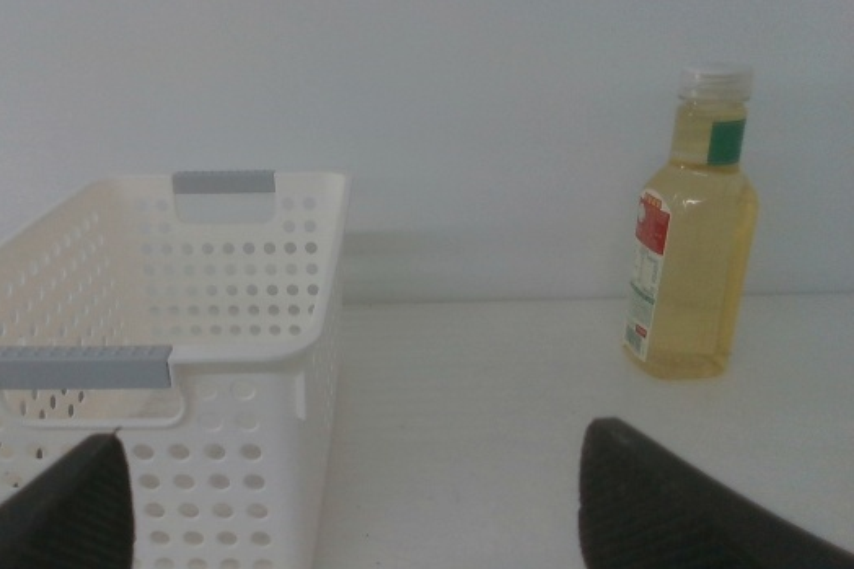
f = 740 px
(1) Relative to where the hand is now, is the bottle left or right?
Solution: Right
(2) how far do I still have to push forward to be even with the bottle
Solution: Roughly 34.2cm
